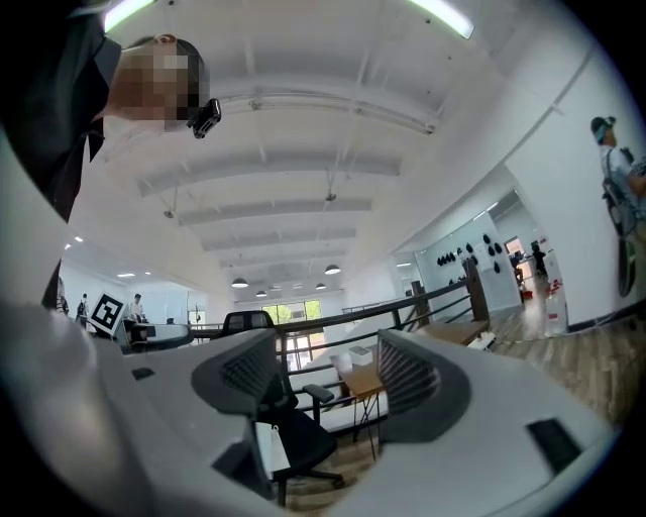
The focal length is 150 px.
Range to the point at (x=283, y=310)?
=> About 695 cm from the camera.
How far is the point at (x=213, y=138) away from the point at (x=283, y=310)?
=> approx 691 cm
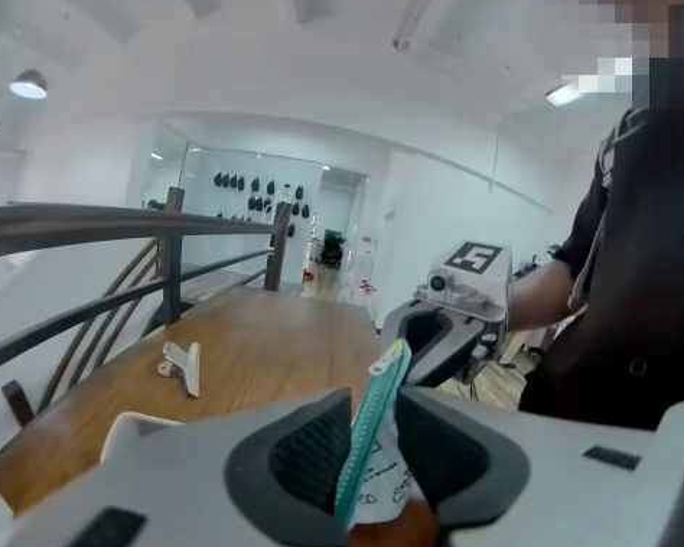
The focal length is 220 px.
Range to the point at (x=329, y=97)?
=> About 199 cm from the camera.
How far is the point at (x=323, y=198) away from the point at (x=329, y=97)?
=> approx 438 cm
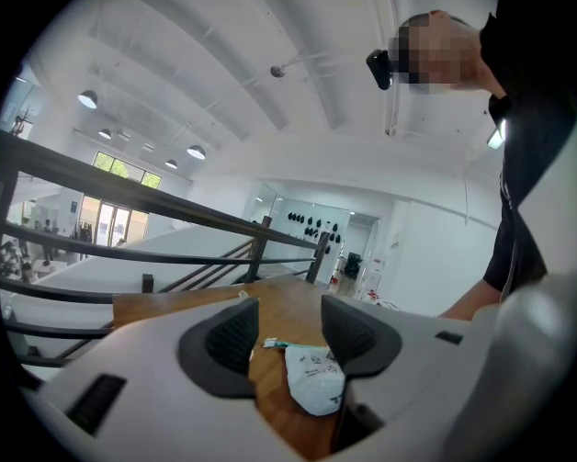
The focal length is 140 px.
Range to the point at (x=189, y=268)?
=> About 184 cm from the camera.
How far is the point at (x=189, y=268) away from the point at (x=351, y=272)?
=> approx 580 cm
